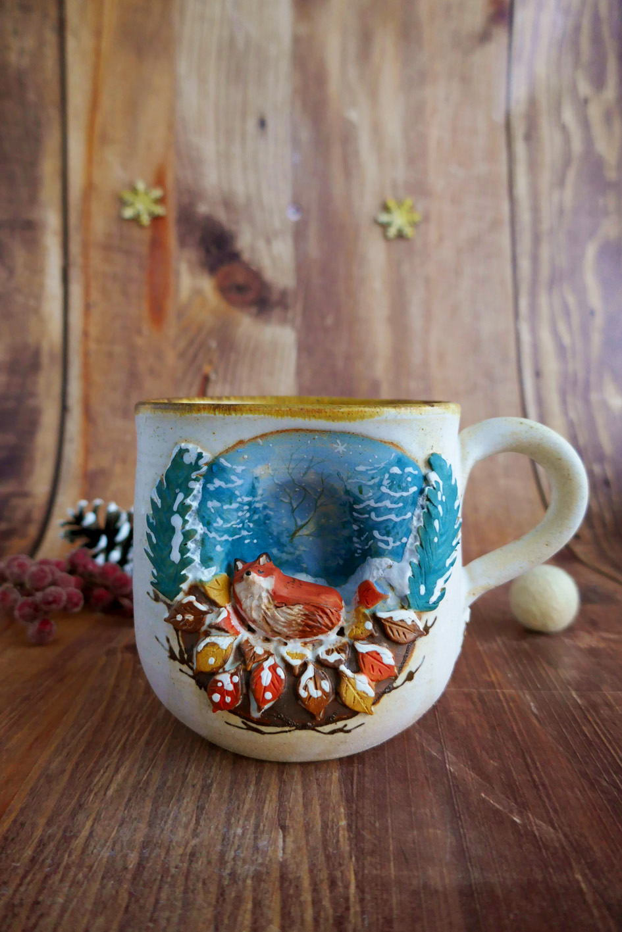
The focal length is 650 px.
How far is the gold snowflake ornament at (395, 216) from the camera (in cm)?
44.6
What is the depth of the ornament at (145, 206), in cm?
41.8
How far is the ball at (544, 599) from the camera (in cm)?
24.5
